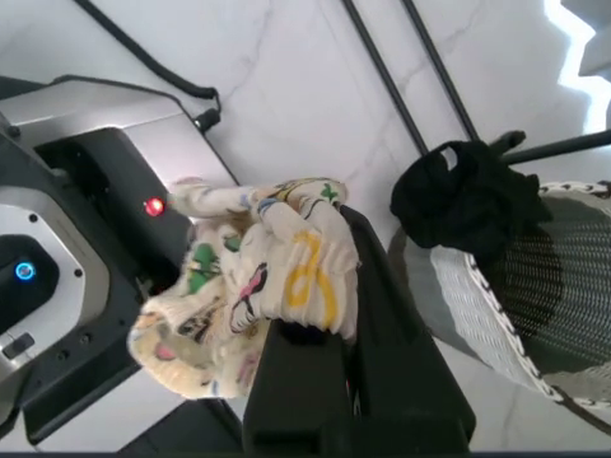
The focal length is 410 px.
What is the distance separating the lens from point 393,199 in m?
0.65

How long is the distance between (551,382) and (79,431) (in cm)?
65.9

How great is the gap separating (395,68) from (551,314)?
666 mm

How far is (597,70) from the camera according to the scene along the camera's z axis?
107.9 centimetres

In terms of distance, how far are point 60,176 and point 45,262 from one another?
0.12 metres

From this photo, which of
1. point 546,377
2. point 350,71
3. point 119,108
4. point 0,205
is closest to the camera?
point 0,205

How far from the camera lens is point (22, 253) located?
14.32 inches

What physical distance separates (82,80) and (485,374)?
1085 mm

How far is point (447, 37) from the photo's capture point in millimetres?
1014

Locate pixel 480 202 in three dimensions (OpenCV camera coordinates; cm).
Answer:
(20.4, -3.1, 48.4)

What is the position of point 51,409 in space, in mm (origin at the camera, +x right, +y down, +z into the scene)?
(-234, 166, 369)

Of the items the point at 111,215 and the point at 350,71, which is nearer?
the point at 111,215

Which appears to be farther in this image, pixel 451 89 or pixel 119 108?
pixel 451 89

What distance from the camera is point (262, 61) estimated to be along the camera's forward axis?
0.90m

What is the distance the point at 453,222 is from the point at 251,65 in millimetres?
602

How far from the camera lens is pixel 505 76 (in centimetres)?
105.6

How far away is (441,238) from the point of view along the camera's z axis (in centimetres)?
52.4

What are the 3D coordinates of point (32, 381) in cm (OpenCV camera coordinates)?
(-26.2, 14.6, 38.4)

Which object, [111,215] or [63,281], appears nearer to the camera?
[63,281]

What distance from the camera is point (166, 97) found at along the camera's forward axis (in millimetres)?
602

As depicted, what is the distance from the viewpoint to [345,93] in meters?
0.95

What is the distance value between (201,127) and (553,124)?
0.94 metres

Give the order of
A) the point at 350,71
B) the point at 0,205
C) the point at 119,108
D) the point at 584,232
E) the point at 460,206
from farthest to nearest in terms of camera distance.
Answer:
the point at 350,71, the point at 584,232, the point at 119,108, the point at 460,206, the point at 0,205
